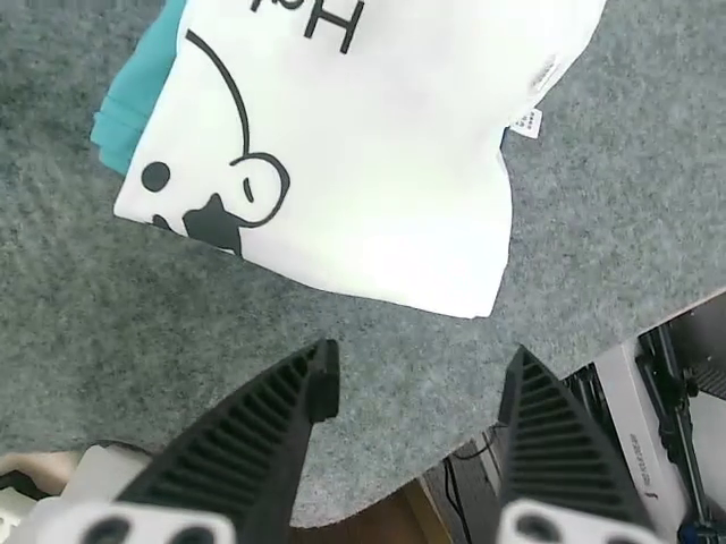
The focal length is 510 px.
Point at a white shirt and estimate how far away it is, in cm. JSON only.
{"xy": [374, 135], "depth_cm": 18.8}
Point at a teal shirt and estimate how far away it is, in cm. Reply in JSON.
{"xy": [125, 107], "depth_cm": 19.6}
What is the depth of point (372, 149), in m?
0.188
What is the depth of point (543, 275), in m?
0.293
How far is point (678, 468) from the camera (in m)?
1.046
